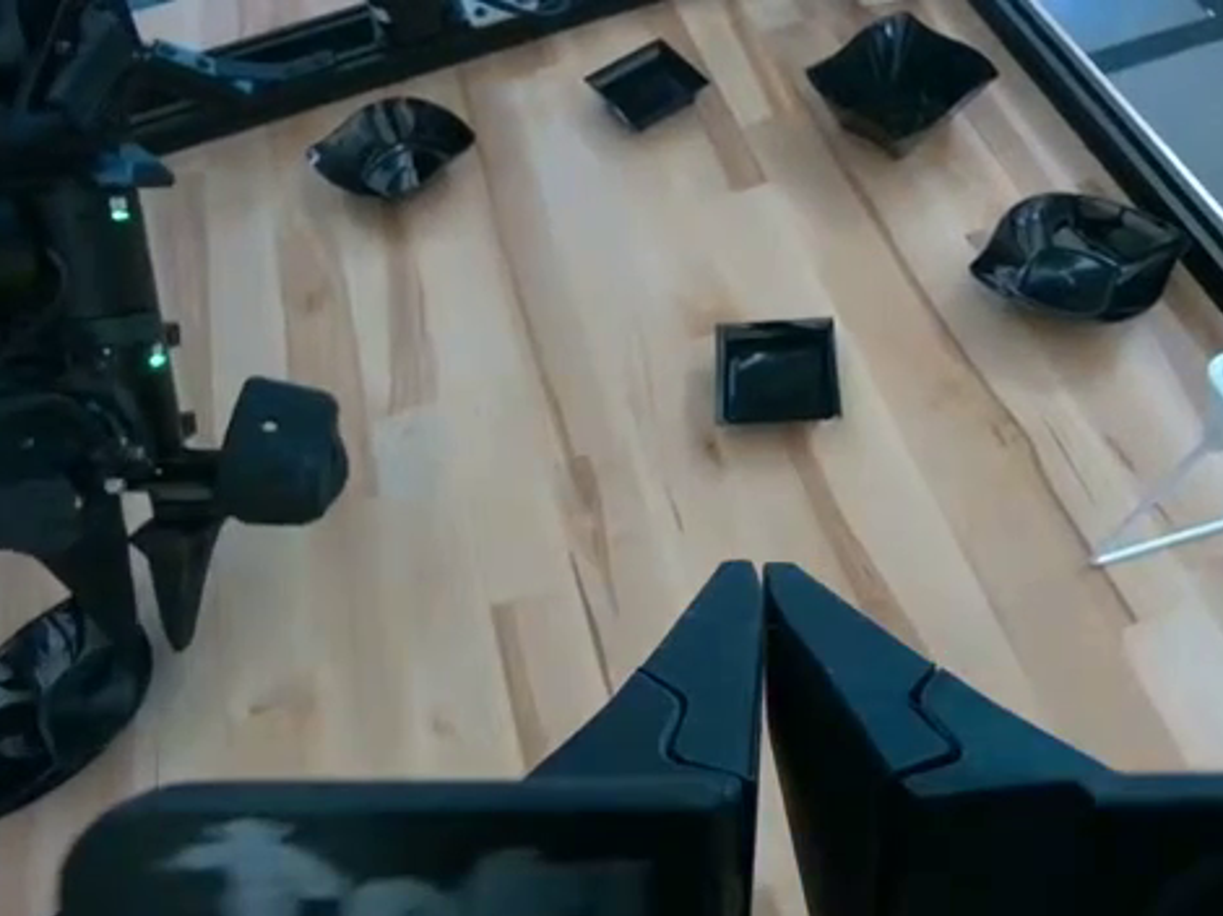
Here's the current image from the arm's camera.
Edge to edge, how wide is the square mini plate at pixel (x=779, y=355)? 62 millimeters
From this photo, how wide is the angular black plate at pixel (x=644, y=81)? 60 millimeters
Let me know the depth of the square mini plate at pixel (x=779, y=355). 447 millimeters
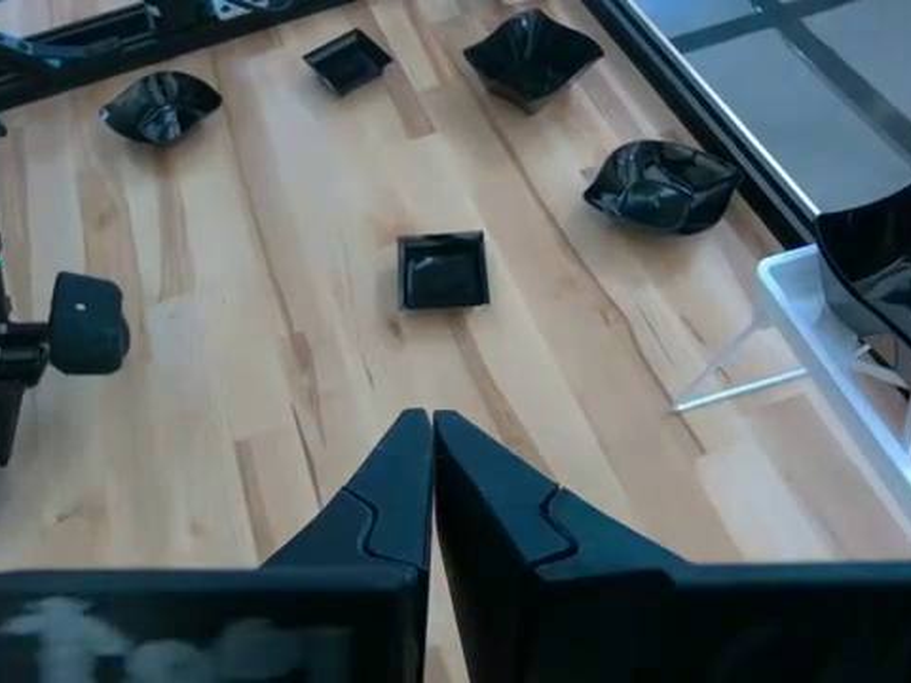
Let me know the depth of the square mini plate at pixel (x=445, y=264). 444 millimeters
